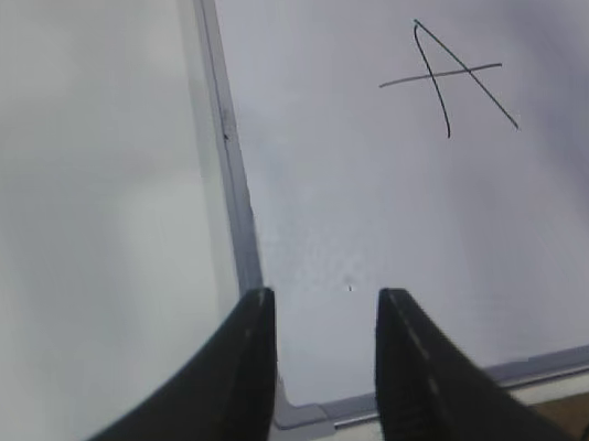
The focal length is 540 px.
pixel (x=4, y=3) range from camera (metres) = 0.487
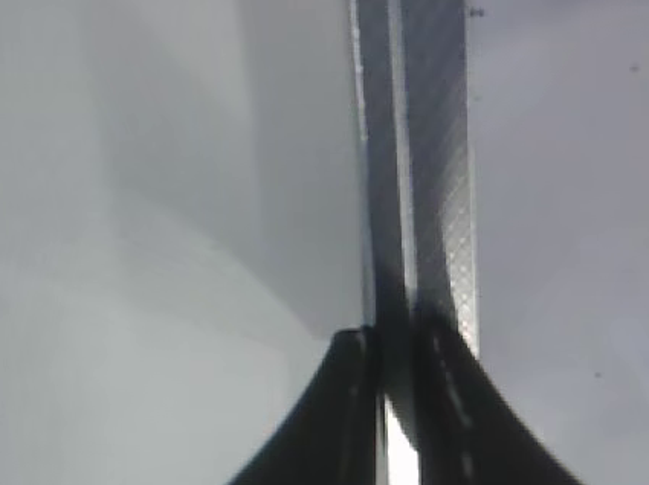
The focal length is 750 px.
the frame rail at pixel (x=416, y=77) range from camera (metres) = 0.123
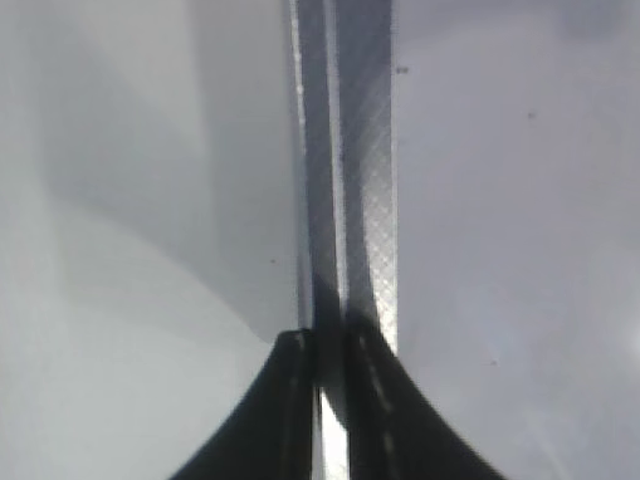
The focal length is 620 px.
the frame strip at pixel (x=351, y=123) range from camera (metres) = 0.125
